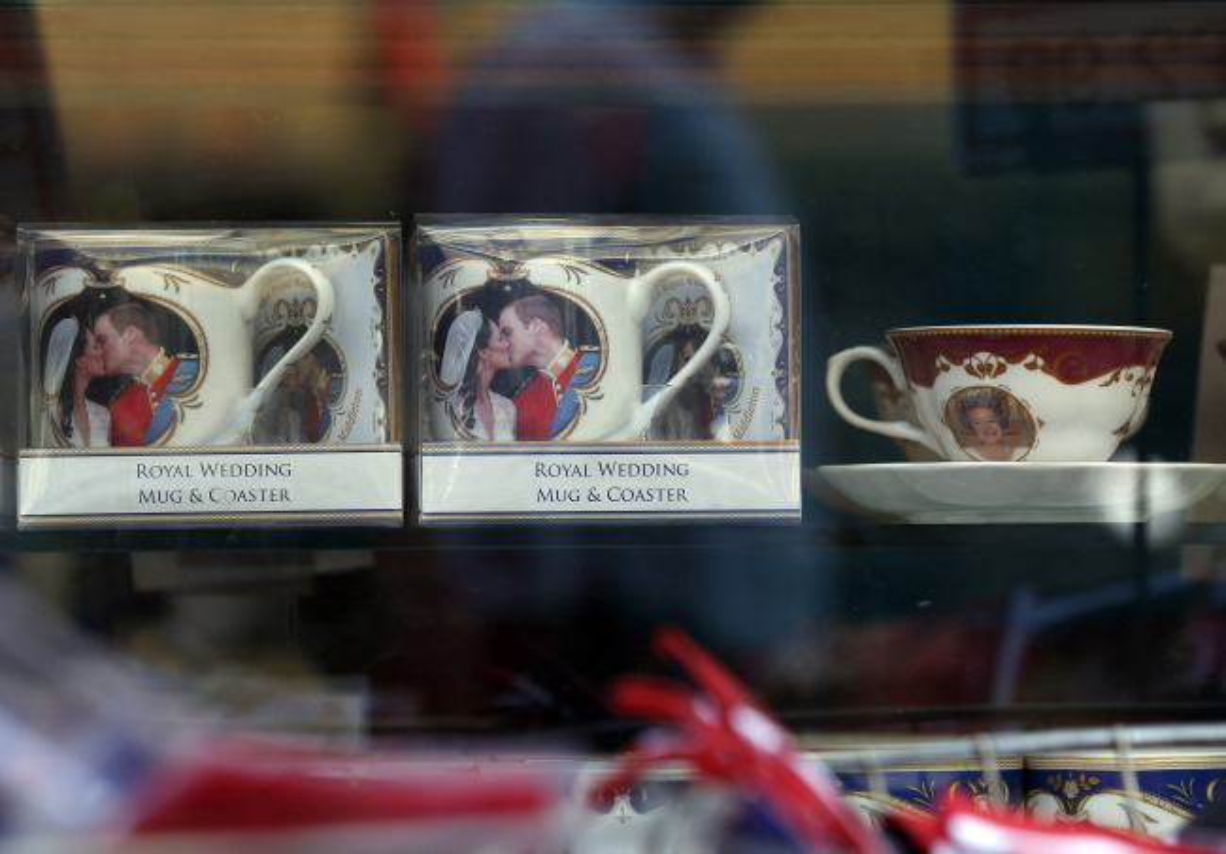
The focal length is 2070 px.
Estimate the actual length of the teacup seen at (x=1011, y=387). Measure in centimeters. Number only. 12.5
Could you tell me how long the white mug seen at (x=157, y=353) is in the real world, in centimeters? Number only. 11.4
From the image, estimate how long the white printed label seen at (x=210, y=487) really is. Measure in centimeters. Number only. 14.1
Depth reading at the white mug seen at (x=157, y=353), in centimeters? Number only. 77.5
